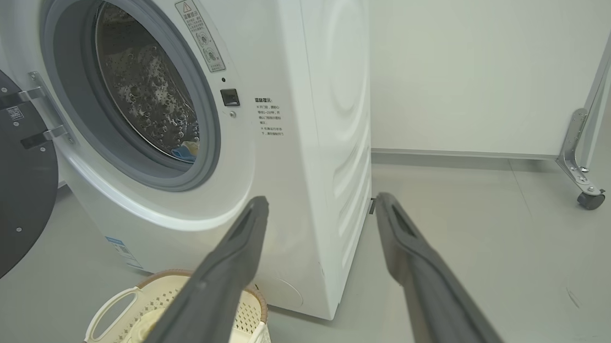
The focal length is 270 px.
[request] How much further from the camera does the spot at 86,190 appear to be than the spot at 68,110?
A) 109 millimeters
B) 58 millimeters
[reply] A
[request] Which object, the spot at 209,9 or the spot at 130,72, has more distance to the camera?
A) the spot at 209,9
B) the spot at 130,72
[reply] B
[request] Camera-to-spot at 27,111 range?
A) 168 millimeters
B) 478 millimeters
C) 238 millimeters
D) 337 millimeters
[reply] B
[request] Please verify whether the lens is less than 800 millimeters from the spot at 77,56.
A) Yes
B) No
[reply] A
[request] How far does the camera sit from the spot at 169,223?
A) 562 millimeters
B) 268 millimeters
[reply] A
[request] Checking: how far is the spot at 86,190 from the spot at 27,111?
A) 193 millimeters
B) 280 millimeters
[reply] A
